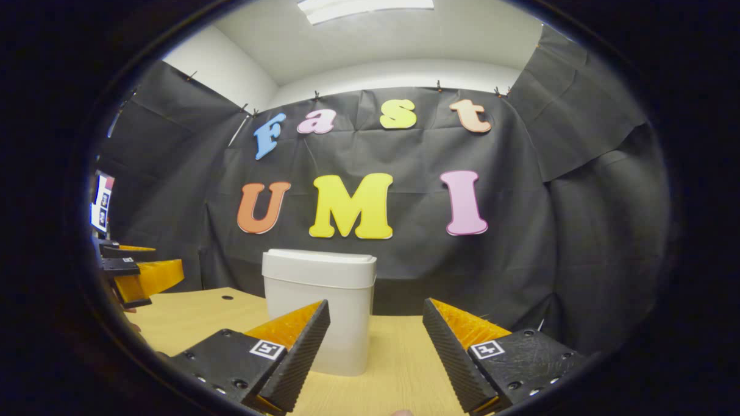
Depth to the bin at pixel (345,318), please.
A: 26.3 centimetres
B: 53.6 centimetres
A
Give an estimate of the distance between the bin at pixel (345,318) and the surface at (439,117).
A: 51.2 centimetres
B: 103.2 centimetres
B
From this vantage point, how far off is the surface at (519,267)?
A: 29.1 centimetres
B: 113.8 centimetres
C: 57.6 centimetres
C
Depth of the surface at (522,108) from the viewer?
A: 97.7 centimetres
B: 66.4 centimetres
B
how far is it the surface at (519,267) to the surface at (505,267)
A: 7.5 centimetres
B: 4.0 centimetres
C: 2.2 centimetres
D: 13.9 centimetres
A
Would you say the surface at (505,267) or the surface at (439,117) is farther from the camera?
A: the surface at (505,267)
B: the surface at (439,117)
B
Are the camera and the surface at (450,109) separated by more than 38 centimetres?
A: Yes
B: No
A
